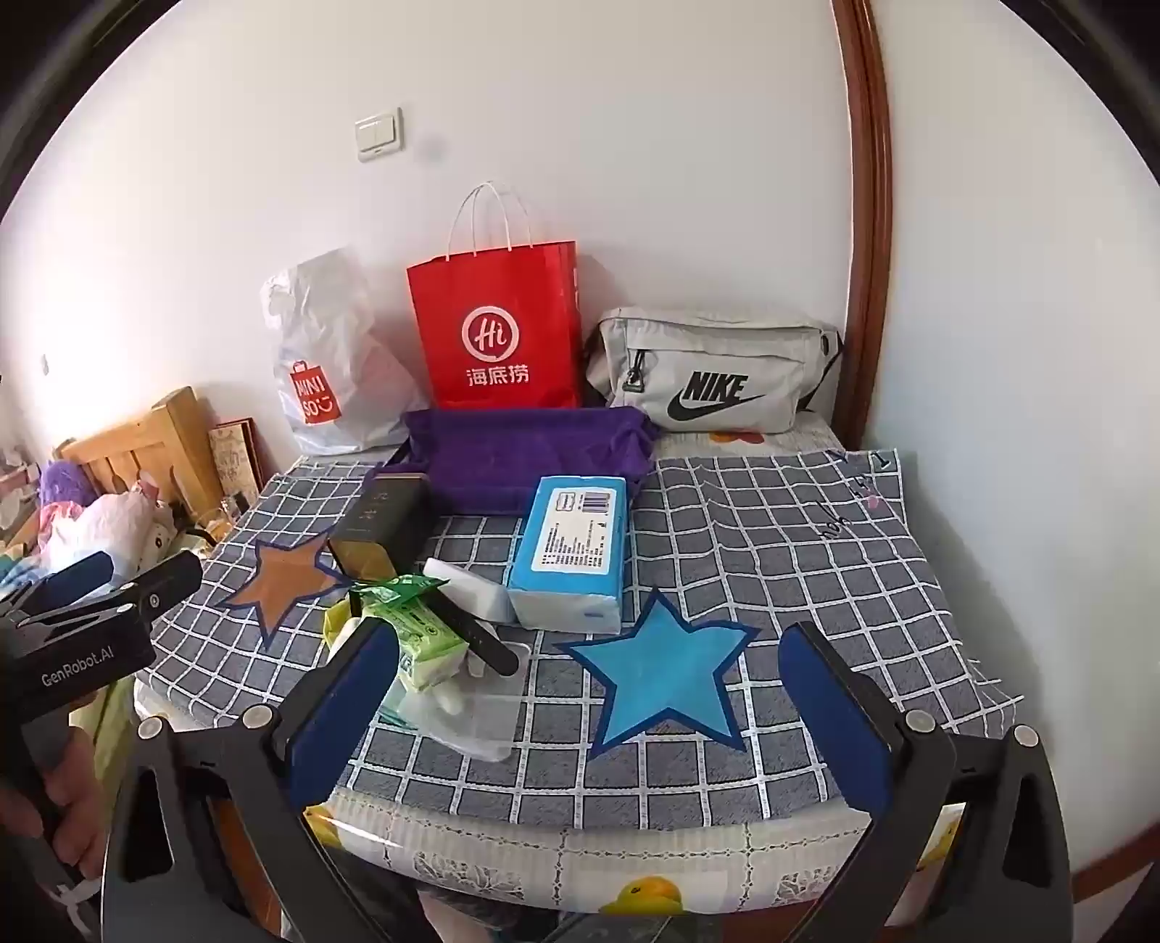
> When grasped by the same hand, would the blue tissue pack stick out further from the fingers than the grey waist bag at x=698, y=371?
no
> If a camera's view just spans the grey waist bag at x=698, y=371, would the blue tissue pack at that same distance fit inside it too?
yes
